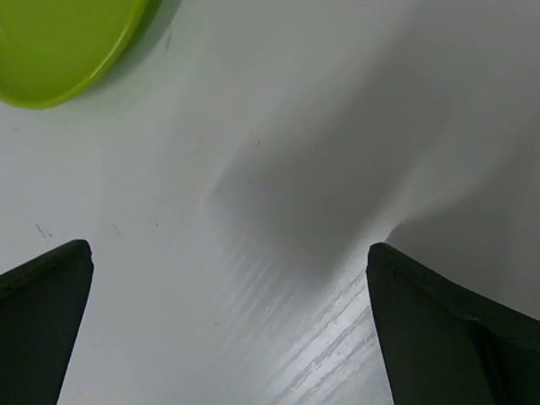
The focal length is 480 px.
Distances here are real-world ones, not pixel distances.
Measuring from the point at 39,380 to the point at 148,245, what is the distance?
9.6cm

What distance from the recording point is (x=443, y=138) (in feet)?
0.47

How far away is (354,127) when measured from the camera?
0.514 feet

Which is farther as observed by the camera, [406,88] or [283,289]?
[283,289]

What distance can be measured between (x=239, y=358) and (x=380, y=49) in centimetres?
12.3

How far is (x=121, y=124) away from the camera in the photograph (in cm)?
20.7

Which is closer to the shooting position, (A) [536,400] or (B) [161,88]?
(A) [536,400]

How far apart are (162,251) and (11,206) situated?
0.11 metres

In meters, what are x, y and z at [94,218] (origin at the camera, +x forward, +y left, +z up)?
(0.221, 0.082, -0.007)

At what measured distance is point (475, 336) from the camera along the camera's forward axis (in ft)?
0.27

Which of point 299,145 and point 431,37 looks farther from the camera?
point 299,145

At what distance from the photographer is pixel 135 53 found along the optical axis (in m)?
0.20

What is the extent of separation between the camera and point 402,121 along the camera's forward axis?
14.9 cm

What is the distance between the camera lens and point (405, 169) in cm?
15.0

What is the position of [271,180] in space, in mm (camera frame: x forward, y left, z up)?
(173, 0, 8)

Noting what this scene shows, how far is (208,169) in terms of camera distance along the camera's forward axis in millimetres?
186

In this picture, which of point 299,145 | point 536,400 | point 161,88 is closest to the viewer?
point 536,400

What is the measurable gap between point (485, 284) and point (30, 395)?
12.3 centimetres

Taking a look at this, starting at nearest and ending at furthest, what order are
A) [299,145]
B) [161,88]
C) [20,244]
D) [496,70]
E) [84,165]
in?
[496,70], [299,145], [161,88], [84,165], [20,244]

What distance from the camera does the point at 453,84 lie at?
141mm

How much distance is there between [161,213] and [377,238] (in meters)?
0.09

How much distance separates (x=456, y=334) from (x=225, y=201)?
11.0cm

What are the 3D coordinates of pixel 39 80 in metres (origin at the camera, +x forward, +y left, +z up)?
(0.220, 0.109, 0.057)
